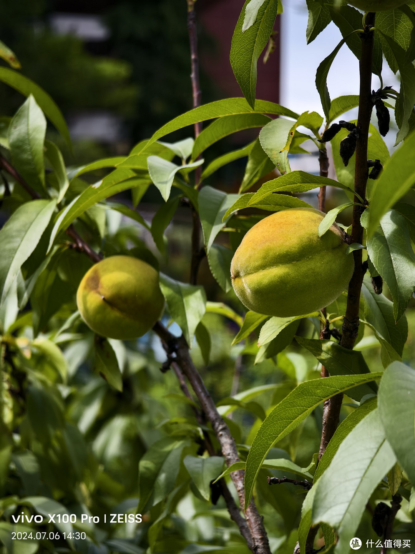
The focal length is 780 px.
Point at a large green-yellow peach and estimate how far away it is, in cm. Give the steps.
Pixel: (290, 264)
Opposite edges: (232, 282), (347, 246)
Apparent span = √((347 - 232)² + (282 - 246)²) = 121 px
True span ≈ 6.0 cm
Distance = focal length · true span / apparent span = 780 · 6.0 / 121 = 38.7 cm
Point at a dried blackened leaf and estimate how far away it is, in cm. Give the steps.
Pixel: (382, 117)
Opposite edges: (380, 99), (385, 135)
Apparent span = √((385 - 380)² + (135 - 99)²) = 36 px
True span ≈ 1.9 cm
Distance = focal length · true span / apparent span = 780 · 1.9 / 36 = 41.2 cm
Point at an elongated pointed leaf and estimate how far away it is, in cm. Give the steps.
Pixel: (217, 112)
Opposite edges: (134, 152), (297, 113)
Apparent span = √((297 - 134)² + (152 - 113)²) = 168 px
True span ≈ 9.8 cm
Distance = focal length · true span / apparent span = 780 · 9.8 / 168 = 45.5 cm
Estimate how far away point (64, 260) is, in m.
0.608
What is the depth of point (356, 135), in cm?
38.0
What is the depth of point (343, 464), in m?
0.333
